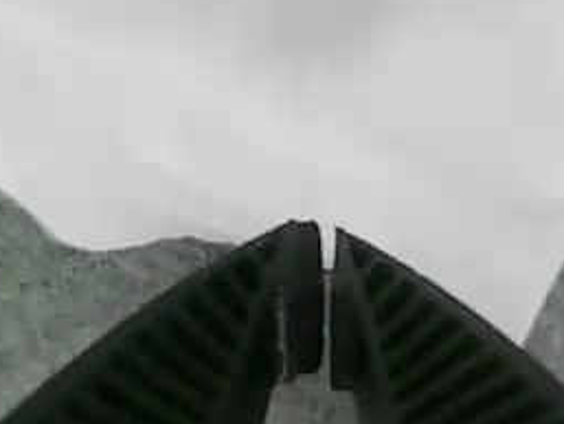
the spot at pixel (242,383) depth value (inches): 4.2
the spot at pixel (389,337) depth value (inches): 4.4
the spot at pixel (444,220) depth value (inches): 8.2
the spot at pixel (514,117) depth value (inches): 7.9
the spot at pixel (378,381) depth value (inches): 4.2
the spot at pixel (273,339) depth value (inches): 4.7
